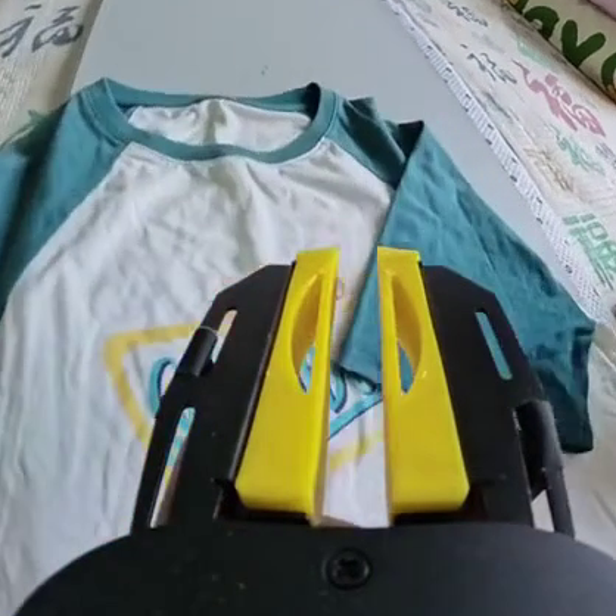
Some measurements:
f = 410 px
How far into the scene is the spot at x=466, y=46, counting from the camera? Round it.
66 centimeters

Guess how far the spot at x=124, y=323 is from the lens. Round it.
24 centimeters

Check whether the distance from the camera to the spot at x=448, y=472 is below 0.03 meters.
no

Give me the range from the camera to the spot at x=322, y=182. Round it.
34 centimeters

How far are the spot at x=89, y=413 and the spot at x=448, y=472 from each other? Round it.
21 centimeters

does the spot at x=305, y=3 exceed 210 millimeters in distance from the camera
yes

